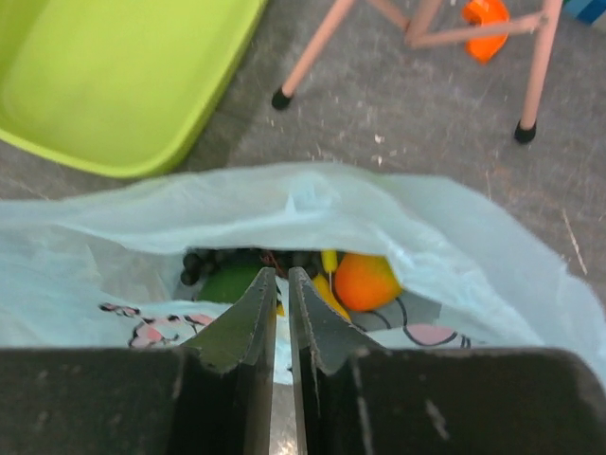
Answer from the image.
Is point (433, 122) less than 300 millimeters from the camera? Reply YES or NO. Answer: NO
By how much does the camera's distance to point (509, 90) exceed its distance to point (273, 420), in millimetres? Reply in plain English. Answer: Estimated 83 millimeters.
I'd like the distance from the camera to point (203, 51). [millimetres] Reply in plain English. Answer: About 465 millimeters.
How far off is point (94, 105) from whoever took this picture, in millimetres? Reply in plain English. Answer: Maybe 445 millimeters.
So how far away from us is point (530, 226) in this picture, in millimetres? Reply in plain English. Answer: Estimated at 439 millimeters.
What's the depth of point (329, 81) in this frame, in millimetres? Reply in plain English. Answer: Around 466 millimeters.
